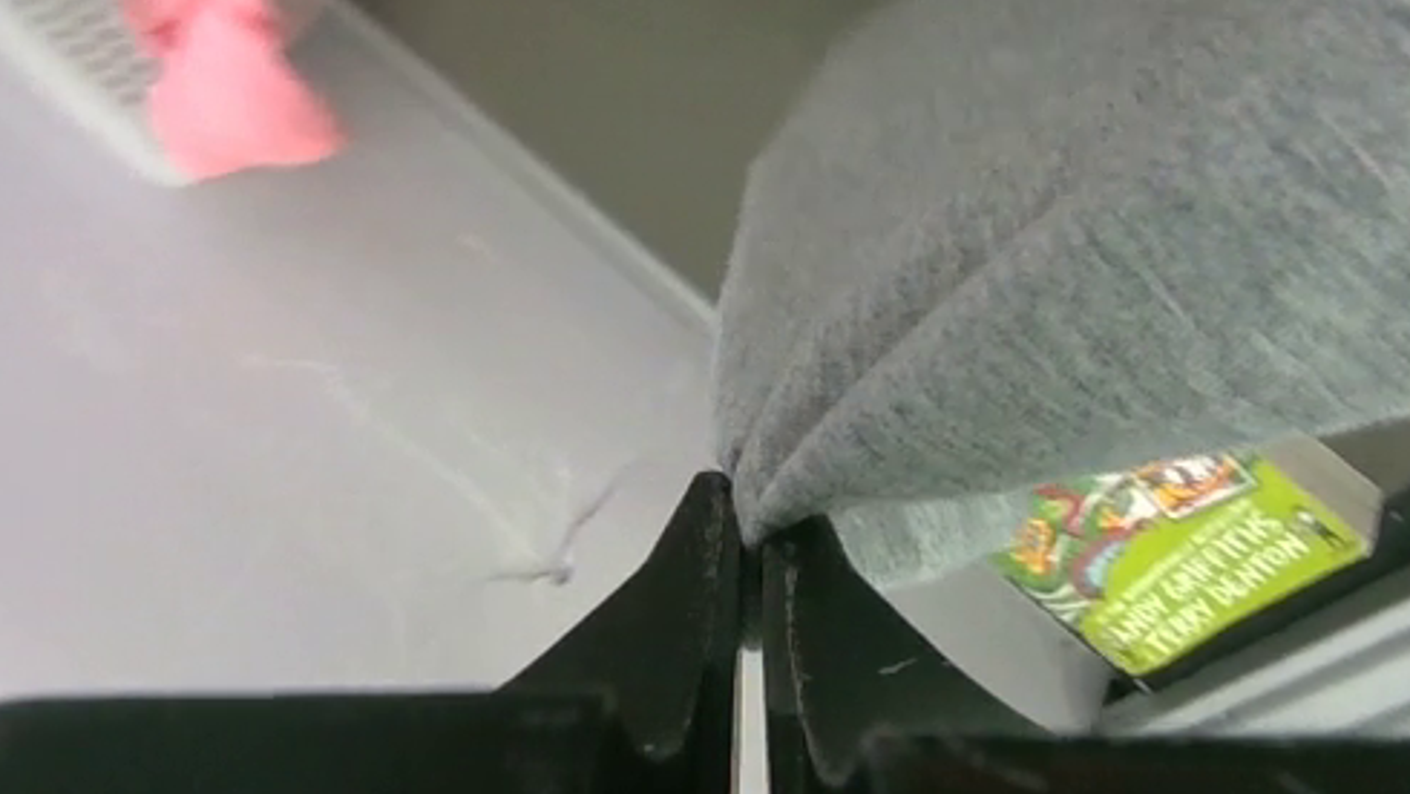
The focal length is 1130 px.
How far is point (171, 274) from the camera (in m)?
0.485
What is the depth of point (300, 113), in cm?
43.4
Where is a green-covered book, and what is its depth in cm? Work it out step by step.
Position in the image: (1158, 556)
Edge pixels: (1029, 595), (1373, 524)
Span in the image = sqrt((1373 - 1029)^2 + (595 - 524)^2) = 351 px
True span: about 13.8 cm
Depth = focal length * true span / span in the image = 1130 * 13.8 / 351 = 44.4 cm
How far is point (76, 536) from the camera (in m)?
0.412
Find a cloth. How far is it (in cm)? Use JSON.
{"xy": [231, 110], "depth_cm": 42.9}
